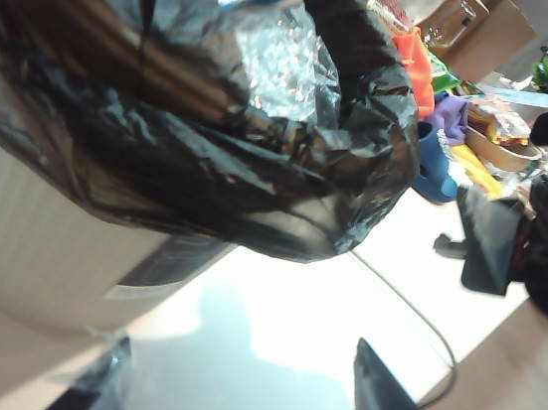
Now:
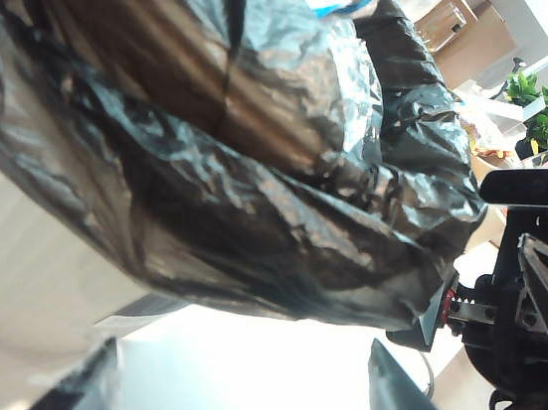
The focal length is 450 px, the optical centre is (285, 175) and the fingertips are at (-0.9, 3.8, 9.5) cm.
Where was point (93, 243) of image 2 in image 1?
[48, 178]
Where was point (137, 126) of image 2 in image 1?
[74, 91]
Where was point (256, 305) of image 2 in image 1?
[186, 227]
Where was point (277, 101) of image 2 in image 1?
[185, 68]
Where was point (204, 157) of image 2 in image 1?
[126, 110]
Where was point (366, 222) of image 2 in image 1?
[269, 158]
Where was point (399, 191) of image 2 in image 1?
[309, 139]
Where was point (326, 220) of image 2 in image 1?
[231, 155]
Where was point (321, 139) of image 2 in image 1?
[227, 96]
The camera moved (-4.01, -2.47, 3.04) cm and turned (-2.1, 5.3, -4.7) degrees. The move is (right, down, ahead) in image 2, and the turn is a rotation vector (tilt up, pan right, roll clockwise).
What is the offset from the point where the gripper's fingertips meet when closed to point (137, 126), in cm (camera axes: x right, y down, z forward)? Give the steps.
Same point in image 1: (74, 91)
Lens distortion: small
Without the rotation = (74, 91) rotated by (2.1, -5.3, 4.7) degrees = (28, 49)
Disparity in x = 28 - 137 = -109 px
Pixels from centre = 28 - 285 = -257 px
Depth = (focal length * move right - pixels from centre * move ahead) / disparity = (450 * (-4.01) - (-257) * 3.04) / (-109) = (-1804.5 - (-781.28)) / (-109) = -1023.22 / (-109) = 9.4 cm
Right of the camera = (x - centre x) * depth / focal length = (137 - 285) * 9.4 / 450 = -3.1 cm
Down from the camera = (y - centre y) * depth / focal length = (126 - 175) * 9.4 / 450 = -1.0 cm
Offset = (right, down, depth) - fingertips = (-3.1, -1.0, 9.4) - (-0.9, 3.8, 9.5) = (-2.2, -4.8, -0.1) cm
Would closing now pinch that exact spot? no
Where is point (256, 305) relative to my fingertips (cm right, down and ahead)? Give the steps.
Same point in image 1: (186, 227)
Lens distortion: small
Without the rotation = (186, 227) rotated by (2.1, -5.3, 4.7) degrees = (138, 201)
Disparity in x = 138 - 256 = -118 px
Pixels from centre = 138 - 285 = -147 px
Depth = (focal length * move right - pixels from centre * move ahead) / disparity = (450 * (-4.01) - (-147) * 3.04) / (-118) = (-1804.5 - (-446.88)) / (-118) = -1357.62 / (-118) = 11.5 cm
Right of the camera = (x - centre x) * depth / focal length = (256 - 285) * 11.5 / 450 = -0.7 cm
Down from the camera = (y - centre y) * depth / focal length = (305 - 175) * 11.5 / 450 = 3.3 cm
Offset = (right, down, depth) - fingertips = (-0.7, 3.3, 11.5) - (-0.9, 3.8, 9.5) = (0.2, -0.5, 2.0) cm
Would closing now pinch that exact spot? no
